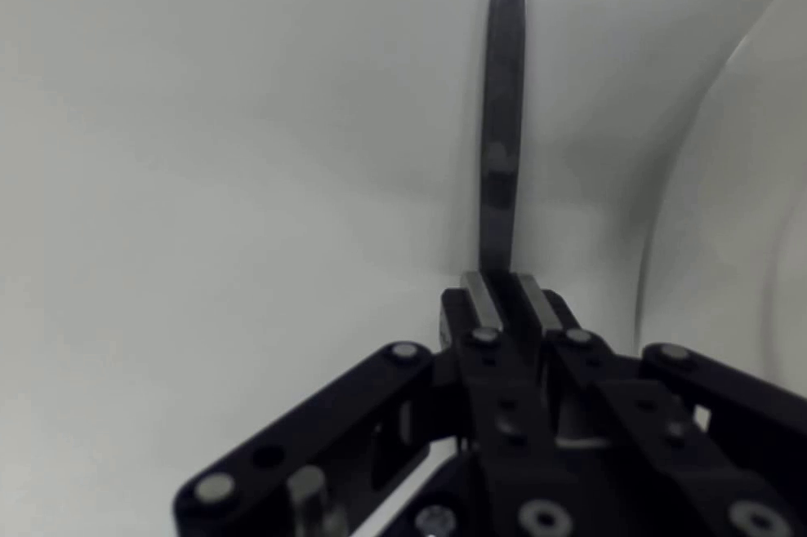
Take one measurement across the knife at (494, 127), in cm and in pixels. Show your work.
Real size: about 1.2 cm
Edge pixels: (480, 127), (521, 129)
Apparent size = sqrt((521 - 480)^2 + (129 - 127)^2) = 41 px
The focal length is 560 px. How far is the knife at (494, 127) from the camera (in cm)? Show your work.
Depth = focal length * real size / apparent size = 560 * 1.2 / 41 = 16.4 cm
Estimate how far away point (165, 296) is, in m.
0.18
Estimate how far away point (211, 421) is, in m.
0.19
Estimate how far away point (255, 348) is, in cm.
18.1
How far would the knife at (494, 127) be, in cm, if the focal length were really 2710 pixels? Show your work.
Depth = focal length * real size / apparent size = 2710 * 1.2 / 41 = 79.3 cm
